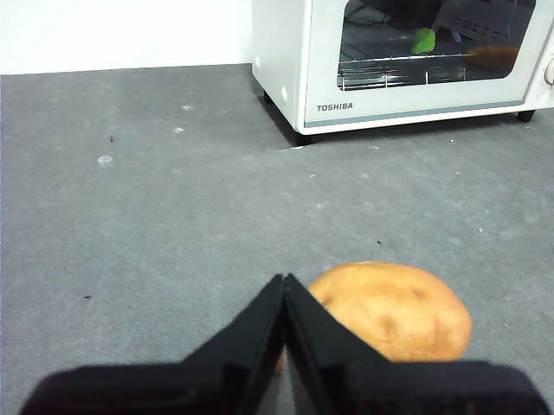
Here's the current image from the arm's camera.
### how much left or right till im lined up with the orange-brown potato located at (395, 306)
Reply in plain English.
The horizontal offset in the image from the tool tip to the orange-brown potato located at (395, 306) is 5.3 centimetres to the right.

### Quick check: fingertips to the orange-brown potato located at (395, 306), along the approach axis, how far? Reply in plain English.
The forward distance from the fingertips along the approach axis to the orange-brown potato located at (395, 306) is 5.7 centimetres.

